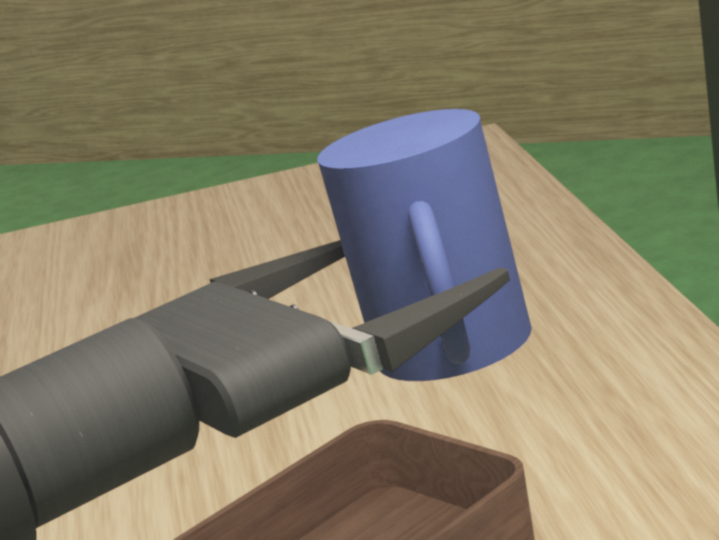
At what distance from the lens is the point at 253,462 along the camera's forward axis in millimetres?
1121

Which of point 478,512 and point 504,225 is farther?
point 478,512

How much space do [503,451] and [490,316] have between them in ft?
1.523

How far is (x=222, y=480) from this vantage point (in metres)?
1.103

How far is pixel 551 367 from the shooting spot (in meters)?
1.181

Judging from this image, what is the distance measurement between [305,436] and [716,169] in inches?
37.25

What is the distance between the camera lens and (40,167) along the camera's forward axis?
173.38 inches

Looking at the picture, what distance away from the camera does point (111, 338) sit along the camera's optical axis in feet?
1.802

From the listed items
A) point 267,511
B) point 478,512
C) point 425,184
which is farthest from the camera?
point 267,511

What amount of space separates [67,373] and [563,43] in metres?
3.218

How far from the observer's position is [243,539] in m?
0.965

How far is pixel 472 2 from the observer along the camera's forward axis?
3.694m

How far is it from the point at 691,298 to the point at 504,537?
189.5cm

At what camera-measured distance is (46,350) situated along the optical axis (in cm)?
140.2

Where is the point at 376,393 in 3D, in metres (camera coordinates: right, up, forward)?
(0.013, -0.098, 1.193)

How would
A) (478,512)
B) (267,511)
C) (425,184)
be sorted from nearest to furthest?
1. (425,184)
2. (478,512)
3. (267,511)

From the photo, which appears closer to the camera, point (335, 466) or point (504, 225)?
point (504, 225)

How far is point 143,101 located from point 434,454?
130.99 inches

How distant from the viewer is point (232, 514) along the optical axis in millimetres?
956

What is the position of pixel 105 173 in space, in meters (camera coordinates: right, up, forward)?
(-0.715, 0.271, 4.219)

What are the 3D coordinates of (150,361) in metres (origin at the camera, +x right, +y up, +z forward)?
(-0.076, -0.033, 0.542)

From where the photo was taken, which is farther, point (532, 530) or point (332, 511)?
point (332, 511)

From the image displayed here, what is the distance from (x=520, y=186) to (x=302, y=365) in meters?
1.083
